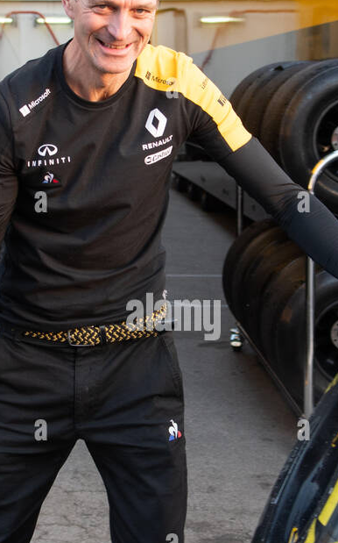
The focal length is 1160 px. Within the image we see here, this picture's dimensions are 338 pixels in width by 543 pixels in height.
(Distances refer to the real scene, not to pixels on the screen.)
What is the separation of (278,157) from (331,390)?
9.78 ft

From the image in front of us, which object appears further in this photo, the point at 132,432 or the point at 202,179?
the point at 202,179

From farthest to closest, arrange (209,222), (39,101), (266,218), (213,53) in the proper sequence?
(209,222)
(213,53)
(266,218)
(39,101)

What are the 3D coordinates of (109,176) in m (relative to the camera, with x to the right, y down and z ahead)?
(-0.13, -0.21, 2.57)

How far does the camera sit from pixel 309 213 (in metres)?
2.71

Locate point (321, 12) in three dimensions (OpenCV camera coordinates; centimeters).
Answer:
(95, -160, 736)

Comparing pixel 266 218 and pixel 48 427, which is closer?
pixel 48 427

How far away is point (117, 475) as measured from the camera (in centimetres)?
269

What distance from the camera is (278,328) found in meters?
5.82

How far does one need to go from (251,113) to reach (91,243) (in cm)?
423

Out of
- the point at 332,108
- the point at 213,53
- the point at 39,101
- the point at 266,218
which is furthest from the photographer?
the point at 213,53

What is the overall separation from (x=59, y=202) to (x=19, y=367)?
39cm

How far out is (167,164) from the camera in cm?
267

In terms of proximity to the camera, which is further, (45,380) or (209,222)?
(209,222)

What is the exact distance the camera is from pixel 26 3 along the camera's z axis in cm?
1774

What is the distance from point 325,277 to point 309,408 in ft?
2.22

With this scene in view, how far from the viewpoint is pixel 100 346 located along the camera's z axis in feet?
8.69

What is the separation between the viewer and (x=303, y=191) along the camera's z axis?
9.12ft

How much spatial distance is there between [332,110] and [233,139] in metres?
3.17

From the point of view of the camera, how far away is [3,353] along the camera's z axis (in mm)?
2643

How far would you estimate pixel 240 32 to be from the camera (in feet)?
33.1

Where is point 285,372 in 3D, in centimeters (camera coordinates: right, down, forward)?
(58, 50, 579)

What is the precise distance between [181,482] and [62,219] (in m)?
0.68
